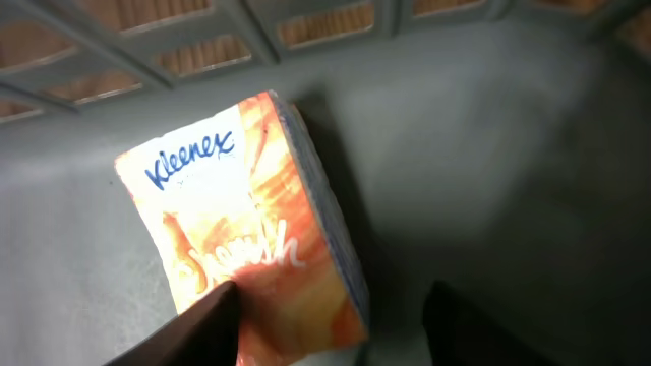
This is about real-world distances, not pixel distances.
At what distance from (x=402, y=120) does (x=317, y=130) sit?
0.088 ft

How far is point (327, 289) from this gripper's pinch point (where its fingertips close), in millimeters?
13

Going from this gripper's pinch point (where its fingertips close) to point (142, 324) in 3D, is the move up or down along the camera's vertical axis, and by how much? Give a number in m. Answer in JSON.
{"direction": "down", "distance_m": 0.018}

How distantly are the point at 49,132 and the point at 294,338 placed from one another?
0.367ft

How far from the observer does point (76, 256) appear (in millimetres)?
124

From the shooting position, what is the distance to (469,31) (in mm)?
95

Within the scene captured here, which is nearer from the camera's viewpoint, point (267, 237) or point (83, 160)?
point (267, 237)

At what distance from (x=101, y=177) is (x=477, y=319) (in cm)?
12.9

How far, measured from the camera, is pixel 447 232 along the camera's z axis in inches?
4.01

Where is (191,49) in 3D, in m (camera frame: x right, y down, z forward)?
(-0.036, -0.036, 0.087)

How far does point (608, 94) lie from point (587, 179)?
2.5 centimetres

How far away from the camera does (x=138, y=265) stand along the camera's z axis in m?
0.12

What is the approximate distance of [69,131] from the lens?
0.12m

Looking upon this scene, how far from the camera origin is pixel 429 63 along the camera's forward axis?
99 mm

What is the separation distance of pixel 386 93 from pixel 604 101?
6.1 cm

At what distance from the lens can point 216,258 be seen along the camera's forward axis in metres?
0.09

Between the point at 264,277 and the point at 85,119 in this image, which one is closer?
the point at 264,277

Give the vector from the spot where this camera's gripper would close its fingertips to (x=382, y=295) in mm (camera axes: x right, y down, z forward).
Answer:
(19, 2, 10)

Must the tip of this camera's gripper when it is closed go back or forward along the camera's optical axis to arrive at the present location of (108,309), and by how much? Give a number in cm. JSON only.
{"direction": "forward", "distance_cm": 2.7}

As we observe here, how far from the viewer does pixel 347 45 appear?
0.10m

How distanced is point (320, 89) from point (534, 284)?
88 mm

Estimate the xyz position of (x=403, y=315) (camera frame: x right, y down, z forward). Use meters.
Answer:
(0.024, 0.042, 0.105)

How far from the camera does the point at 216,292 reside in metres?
0.09

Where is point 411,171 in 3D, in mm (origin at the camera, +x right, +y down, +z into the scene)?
(26, -4, 103)

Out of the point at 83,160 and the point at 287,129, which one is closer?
the point at 287,129
